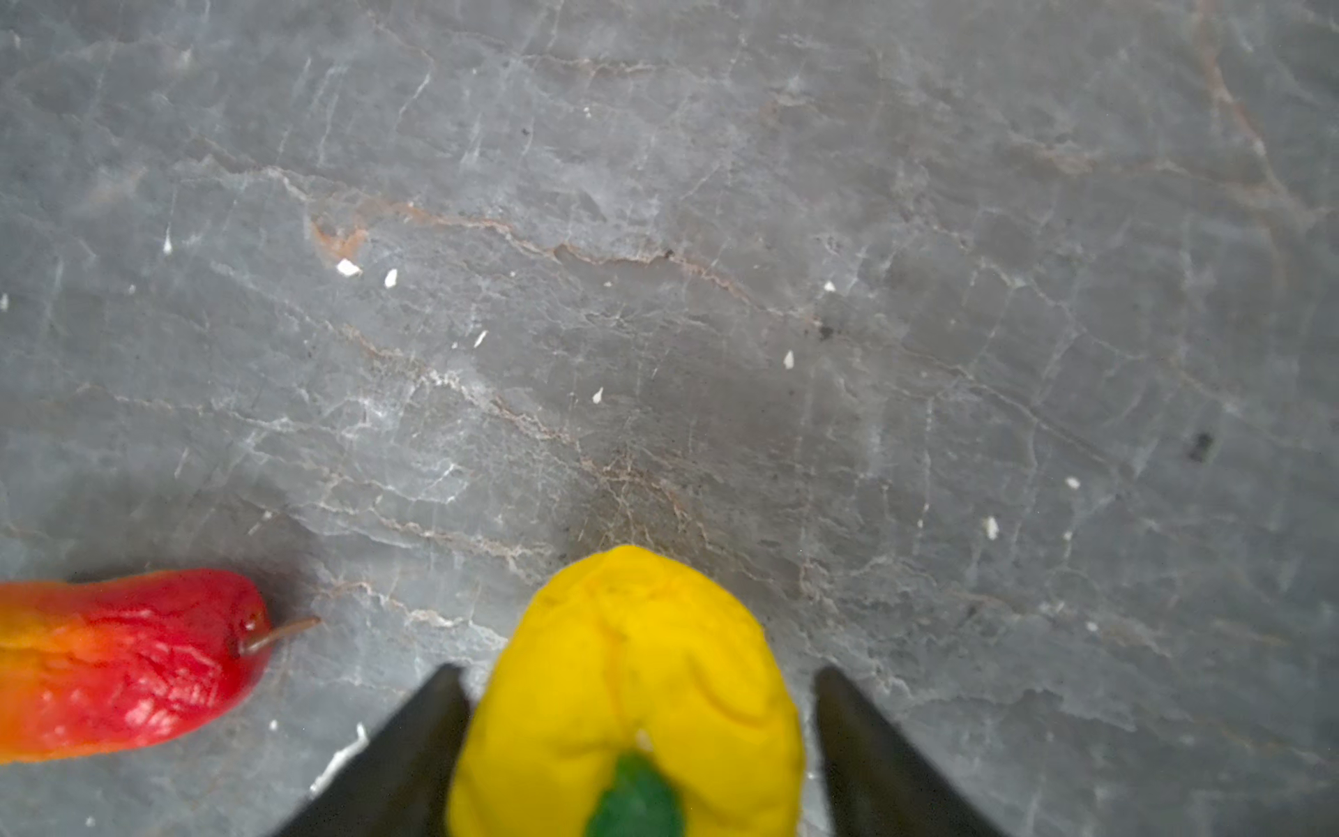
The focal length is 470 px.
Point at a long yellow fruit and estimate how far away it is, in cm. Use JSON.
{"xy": [634, 664], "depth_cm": 7.4}
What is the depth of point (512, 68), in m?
0.15
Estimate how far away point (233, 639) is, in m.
0.12
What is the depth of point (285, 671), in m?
0.13
